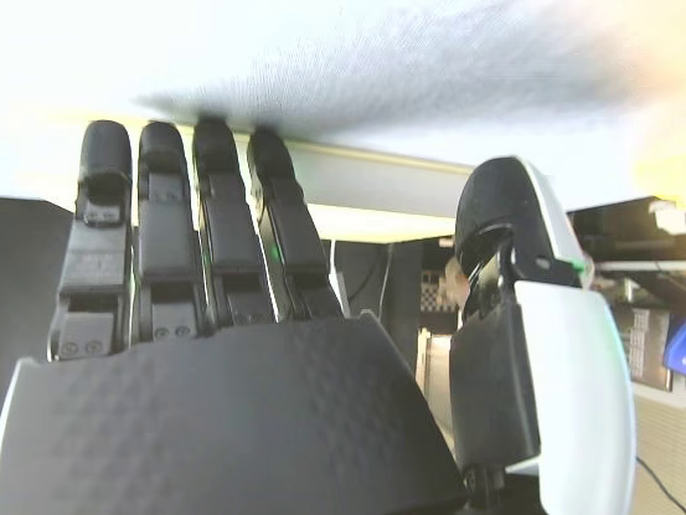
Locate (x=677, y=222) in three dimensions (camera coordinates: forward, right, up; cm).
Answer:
(95.0, 80.9, 8.5)

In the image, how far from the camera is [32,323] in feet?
1.657

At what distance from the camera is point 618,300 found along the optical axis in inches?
76.28

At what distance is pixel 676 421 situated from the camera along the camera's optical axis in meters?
1.602

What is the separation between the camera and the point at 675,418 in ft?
5.275

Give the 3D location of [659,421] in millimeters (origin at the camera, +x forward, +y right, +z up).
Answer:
(1679, 1393, -717)

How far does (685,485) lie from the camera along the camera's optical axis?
153.5 cm

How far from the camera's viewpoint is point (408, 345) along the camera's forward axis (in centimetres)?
100.8

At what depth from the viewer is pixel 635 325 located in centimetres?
182.4

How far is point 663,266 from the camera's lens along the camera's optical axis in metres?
1.308

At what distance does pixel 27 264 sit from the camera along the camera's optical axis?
0.510 meters
